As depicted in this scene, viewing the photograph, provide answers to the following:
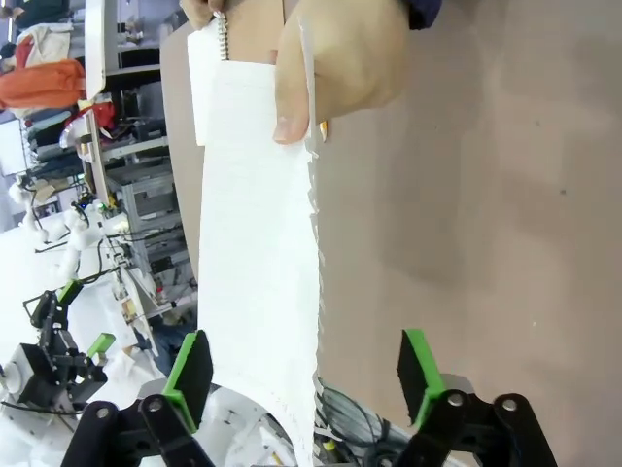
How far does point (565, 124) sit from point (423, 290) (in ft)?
0.67

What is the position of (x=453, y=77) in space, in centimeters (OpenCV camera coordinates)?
(11.4, -13.2, 24.5)

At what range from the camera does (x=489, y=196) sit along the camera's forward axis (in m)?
0.26

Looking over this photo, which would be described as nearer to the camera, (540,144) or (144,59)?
(540,144)

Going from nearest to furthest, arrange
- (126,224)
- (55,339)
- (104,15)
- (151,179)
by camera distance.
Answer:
(55,339) → (104,15) → (126,224) → (151,179)

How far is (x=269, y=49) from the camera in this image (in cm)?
39.2

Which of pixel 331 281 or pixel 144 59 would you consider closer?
pixel 331 281

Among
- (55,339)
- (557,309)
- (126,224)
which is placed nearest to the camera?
(557,309)

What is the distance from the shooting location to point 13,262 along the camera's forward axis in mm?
2499

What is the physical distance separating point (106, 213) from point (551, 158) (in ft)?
8.09

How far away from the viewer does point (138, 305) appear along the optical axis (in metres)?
2.24

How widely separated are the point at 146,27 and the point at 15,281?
278.5cm

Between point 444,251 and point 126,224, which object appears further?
point 126,224

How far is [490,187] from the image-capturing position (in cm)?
25.3

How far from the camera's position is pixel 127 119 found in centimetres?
311.4

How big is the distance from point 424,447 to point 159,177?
8.292ft

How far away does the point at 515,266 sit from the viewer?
10.00 inches

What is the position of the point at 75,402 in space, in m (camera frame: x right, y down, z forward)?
(-0.303, 0.205, 0.352)

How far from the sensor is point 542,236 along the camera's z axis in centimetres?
22.9

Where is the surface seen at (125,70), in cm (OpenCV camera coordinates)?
(-88.8, -82.9, 139.8)

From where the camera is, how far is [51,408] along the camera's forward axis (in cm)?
33.5

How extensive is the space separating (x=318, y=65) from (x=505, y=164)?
0.537ft

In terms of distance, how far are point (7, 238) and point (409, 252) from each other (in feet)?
12.34
